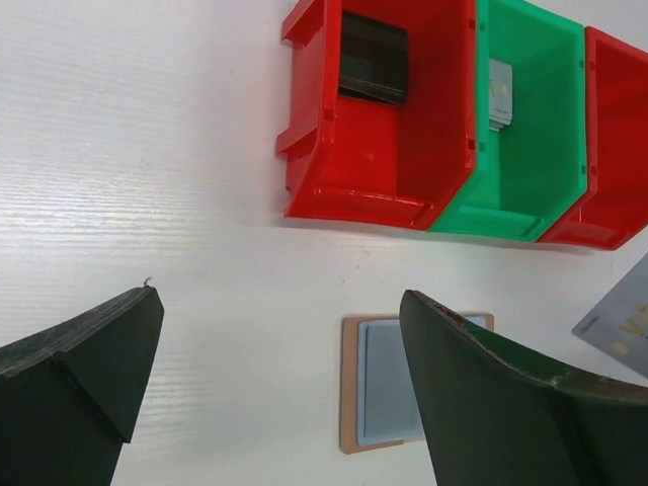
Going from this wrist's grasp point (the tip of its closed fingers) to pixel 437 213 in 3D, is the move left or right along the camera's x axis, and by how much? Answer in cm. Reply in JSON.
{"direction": "right", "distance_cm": 10.1}

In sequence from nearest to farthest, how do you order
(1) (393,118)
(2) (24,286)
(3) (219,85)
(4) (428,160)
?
(2) (24,286) → (3) (219,85) → (4) (428,160) → (1) (393,118)

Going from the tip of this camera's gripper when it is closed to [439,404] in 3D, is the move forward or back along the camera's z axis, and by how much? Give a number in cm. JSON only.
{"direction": "back", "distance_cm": 3.9}

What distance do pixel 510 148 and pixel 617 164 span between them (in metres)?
0.12

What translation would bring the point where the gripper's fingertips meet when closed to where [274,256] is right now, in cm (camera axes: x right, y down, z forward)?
(-2.1, -0.8, 17.3)

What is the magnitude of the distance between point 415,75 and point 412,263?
0.15m

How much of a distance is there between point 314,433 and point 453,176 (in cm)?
21.5

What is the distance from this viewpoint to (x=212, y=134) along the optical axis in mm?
304

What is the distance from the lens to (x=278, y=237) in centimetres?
32.4

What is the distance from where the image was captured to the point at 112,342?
107 millimetres

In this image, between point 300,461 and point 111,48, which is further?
point 300,461

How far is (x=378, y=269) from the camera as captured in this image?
36.4 centimetres

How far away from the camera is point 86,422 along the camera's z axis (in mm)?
94

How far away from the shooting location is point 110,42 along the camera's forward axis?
0.28 m

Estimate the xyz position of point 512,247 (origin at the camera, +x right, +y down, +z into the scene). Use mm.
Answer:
(182, 5, 439)

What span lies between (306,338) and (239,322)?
54 mm

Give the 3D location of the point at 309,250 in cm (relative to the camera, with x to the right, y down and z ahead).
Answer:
(-1.2, 0.6, 33.5)

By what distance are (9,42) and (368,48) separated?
0.808 feet

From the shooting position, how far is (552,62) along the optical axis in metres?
0.39

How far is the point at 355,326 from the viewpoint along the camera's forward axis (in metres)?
0.35

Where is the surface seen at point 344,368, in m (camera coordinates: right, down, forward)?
(0.015, 0.097, 0.341)

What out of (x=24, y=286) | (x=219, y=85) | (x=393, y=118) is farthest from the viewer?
(x=393, y=118)

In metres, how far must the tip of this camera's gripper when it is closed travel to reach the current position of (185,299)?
0.16

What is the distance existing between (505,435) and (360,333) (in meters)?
0.27

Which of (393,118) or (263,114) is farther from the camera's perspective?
(393,118)

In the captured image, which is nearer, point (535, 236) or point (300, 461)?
point (300, 461)

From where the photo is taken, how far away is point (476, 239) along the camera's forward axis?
1.368ft
